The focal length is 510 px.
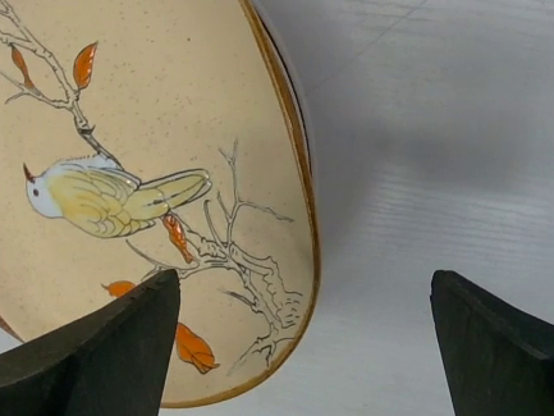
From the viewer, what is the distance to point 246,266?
19.4 cm

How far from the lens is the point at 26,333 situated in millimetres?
249

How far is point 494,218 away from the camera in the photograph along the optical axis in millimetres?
202

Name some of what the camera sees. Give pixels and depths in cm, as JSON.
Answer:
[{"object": "painted bird", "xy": [99, 196], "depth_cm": 22.2}]

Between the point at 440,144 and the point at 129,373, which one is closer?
the point at 129,373

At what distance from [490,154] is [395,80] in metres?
0.048

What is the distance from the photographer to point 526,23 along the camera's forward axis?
176 mm

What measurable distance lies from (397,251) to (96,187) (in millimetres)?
134

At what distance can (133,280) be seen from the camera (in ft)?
0.750

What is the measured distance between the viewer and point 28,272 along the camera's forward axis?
0.824 ft

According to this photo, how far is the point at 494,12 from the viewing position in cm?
17.8

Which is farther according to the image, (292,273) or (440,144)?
(440,144)

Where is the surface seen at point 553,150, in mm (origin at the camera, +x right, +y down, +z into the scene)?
(106, -22, 186)

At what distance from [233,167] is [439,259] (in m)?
0.100

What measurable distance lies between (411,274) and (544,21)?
0.115m

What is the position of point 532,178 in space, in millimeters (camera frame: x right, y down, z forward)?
(101, -12, 192)

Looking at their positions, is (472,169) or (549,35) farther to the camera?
(472,169)

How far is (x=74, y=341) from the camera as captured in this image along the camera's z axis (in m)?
0.095
